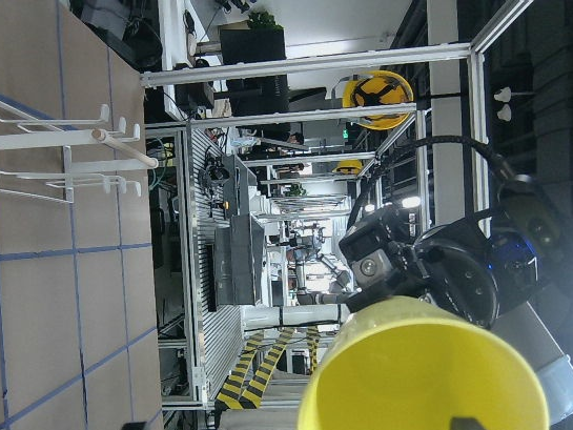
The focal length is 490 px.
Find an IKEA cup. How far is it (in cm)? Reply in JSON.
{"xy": [425, 411], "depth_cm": 21.2}
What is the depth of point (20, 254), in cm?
76.3
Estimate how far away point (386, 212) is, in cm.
27.6
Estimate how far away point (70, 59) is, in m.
0.964
